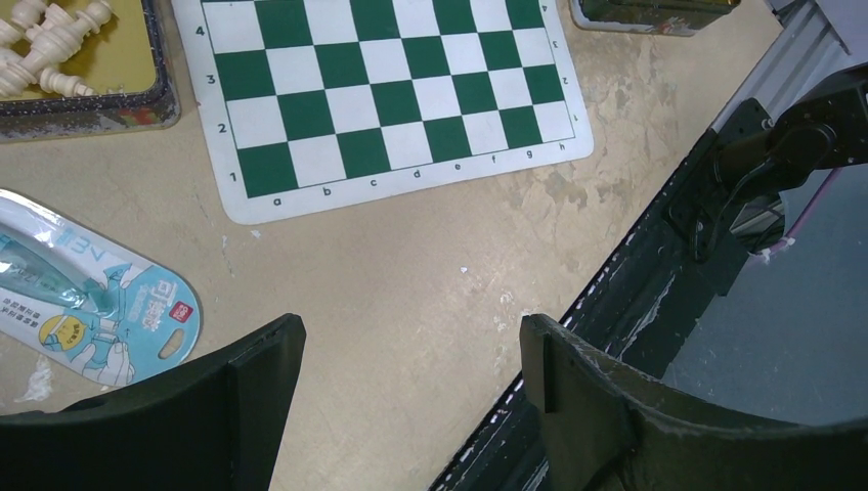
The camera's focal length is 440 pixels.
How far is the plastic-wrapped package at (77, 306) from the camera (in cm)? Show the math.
True span ≈ 7.9 cm
Endpoints: (51, 358), (110, 241)
Apparent span = √((110 − 51)² + (358 − 241)²) = 131 px
Distance from the camera = focal length × true span ÷ apparent span = 440 × 7.9 ÷ 131 = 26.5 cm
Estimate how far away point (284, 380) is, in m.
0.127
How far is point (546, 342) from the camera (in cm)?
12.4
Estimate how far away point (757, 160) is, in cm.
41.2
